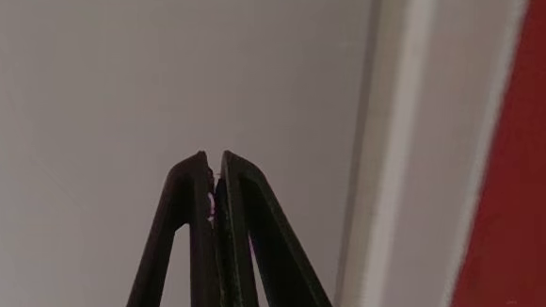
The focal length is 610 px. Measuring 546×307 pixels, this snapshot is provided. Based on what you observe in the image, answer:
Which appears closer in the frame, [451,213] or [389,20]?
[389,20]

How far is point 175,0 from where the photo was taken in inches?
21.32

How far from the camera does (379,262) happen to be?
0.735 meters

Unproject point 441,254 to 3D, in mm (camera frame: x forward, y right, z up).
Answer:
(709, 176, -111)

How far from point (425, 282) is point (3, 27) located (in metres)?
0.518

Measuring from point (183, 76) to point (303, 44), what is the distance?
0.115 m

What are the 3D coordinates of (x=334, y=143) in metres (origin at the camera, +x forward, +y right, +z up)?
(0.650, 0.057, 0.009)

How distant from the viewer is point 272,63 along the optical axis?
23.25 inches

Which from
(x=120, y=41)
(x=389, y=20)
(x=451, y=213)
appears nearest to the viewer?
(x=120, y=41)

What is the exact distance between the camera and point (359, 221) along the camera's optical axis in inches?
27.82

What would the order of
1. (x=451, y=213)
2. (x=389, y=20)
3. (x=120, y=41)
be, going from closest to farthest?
(x=120, y=41), (x=389, y=20), (x=451, y=213)

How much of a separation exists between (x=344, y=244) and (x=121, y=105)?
303mm

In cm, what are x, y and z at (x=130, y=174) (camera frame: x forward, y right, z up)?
(59.8, -14.4, -2.1)

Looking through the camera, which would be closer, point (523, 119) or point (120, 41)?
point (120, 41)

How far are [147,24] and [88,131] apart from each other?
0.114m

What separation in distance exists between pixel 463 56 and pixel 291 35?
156 millimetres

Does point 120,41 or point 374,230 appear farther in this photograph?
point 374,230

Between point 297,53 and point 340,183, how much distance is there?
0.509 feet

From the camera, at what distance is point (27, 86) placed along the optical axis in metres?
0.530

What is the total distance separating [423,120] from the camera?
635mm

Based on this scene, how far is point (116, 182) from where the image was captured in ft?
1.963

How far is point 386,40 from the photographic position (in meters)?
0.614

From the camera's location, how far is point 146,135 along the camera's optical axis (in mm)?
584
